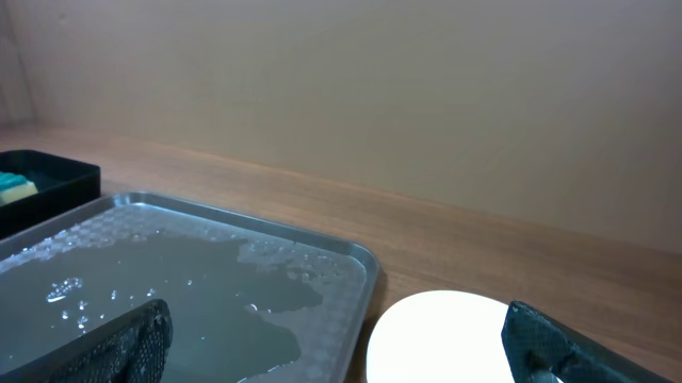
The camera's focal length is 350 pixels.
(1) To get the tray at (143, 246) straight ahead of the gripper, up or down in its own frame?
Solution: down
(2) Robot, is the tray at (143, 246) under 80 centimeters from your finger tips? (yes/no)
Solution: yes
